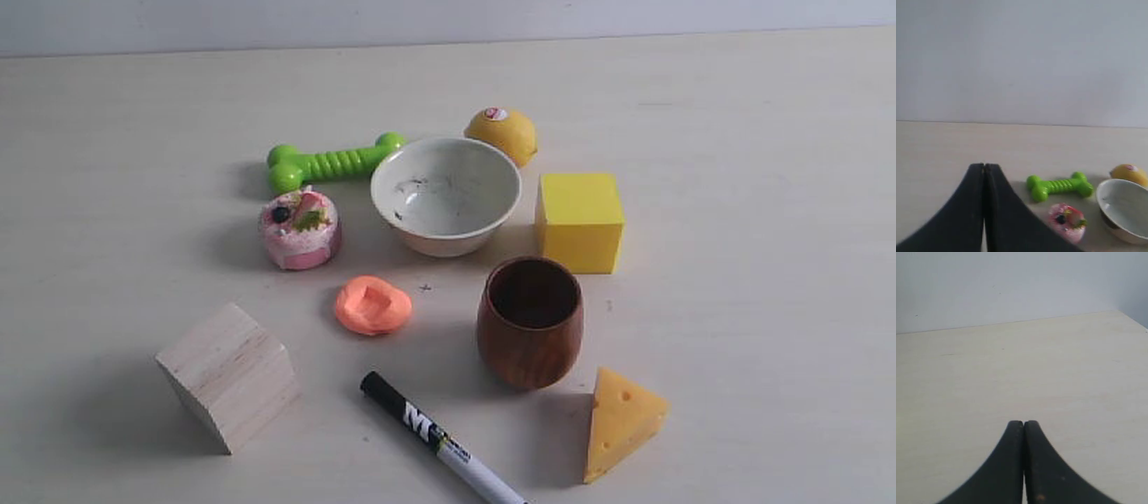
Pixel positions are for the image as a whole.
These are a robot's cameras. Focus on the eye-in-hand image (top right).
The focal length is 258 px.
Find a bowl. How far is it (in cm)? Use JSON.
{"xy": [1127, 207], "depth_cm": 51.7}
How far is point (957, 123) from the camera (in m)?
0.725
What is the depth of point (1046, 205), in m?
0.517
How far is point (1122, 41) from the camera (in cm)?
62.7
